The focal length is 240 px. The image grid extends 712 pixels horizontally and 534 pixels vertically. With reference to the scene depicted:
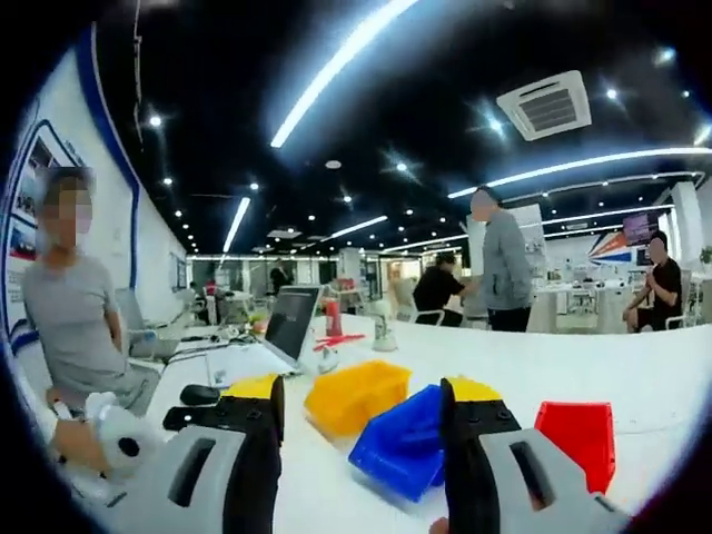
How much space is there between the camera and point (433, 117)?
213.5cm

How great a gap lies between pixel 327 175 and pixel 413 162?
1.335 metres

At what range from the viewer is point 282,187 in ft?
12.225

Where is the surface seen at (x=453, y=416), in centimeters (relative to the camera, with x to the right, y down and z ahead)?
(3.6, 5.7, 7.3)

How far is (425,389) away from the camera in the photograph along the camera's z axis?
12.83 inches

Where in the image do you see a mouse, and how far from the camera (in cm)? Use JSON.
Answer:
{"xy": [199, 394], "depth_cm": 35.9}

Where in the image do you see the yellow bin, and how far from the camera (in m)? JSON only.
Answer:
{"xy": [356, 395], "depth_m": 0.333}

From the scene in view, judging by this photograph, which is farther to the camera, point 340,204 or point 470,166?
point 340,204

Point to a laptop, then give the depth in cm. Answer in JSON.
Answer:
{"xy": [284, 323], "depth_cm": 74.6}

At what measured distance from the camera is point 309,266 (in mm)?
5357

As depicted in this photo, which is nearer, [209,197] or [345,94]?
[345,94]

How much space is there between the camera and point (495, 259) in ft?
3.905

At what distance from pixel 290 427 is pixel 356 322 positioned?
40.99 inches

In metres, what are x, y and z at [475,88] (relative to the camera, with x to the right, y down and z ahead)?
(1.112, -1.745, 1.563)

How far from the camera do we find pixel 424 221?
5.039 metres

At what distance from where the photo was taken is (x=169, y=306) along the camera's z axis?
3.857 meters

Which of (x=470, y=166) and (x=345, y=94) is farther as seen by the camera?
(x=470, y=166)

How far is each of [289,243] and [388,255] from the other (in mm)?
2330

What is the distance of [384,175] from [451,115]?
1604 mm

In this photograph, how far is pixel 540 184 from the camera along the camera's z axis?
10.505ft
